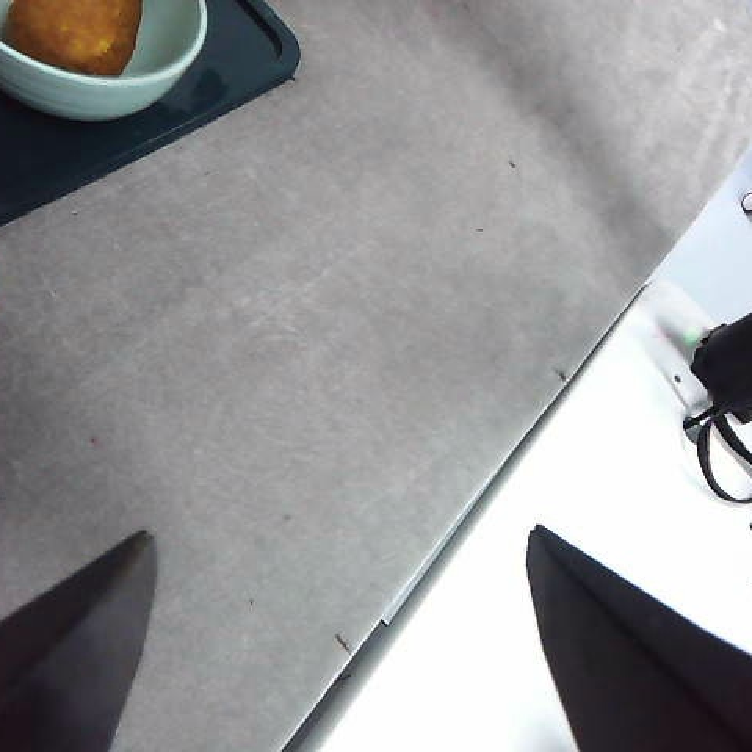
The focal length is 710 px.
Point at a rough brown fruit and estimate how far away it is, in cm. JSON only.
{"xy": [75, 35], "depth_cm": 32.8}
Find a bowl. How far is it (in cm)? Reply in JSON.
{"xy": [173, 24], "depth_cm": 36.3}
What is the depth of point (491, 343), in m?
0.429
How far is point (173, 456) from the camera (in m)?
0.318
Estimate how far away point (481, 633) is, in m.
0.349
